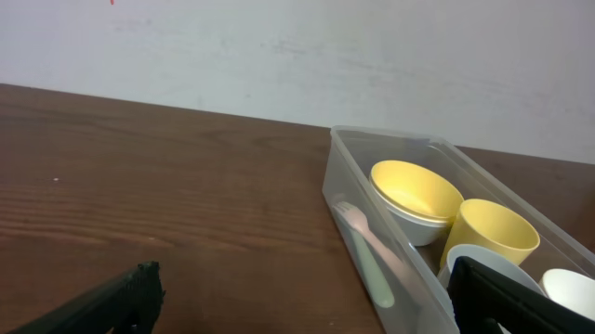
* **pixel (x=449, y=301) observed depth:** 0.194 metres
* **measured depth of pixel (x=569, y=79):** 0.637 metres
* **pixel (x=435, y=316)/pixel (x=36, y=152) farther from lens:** pixel (x=36, y=152)
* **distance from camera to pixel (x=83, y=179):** 0.358 metres
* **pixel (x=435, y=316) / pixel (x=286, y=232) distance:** 0.184 metres
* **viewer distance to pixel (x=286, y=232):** 0.357 metres
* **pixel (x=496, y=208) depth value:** 0.333 metres
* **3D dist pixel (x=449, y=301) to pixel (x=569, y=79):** 0.707 metres
